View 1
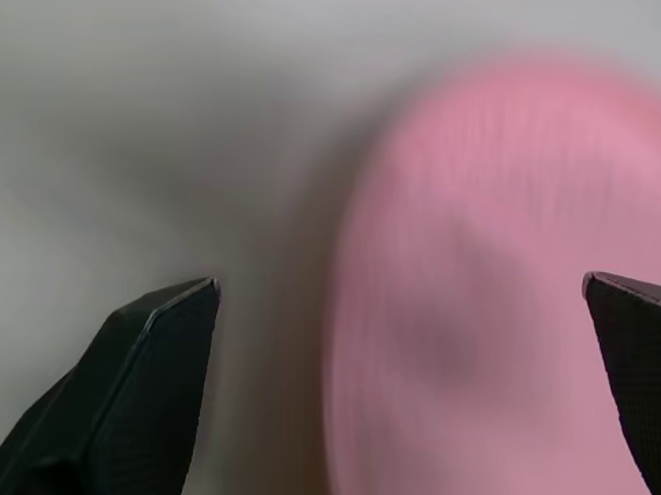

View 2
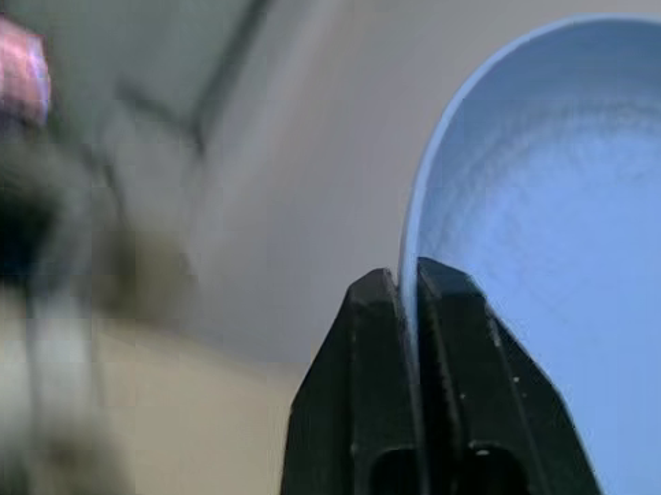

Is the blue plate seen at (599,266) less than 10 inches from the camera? Yes.
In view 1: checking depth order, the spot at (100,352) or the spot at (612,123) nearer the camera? spot at (100,352)
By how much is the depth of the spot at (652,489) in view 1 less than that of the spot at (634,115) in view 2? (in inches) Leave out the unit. 2.7
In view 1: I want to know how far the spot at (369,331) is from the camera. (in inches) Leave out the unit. 4.5
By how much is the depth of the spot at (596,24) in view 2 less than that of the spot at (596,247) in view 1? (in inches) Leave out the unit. 1.2
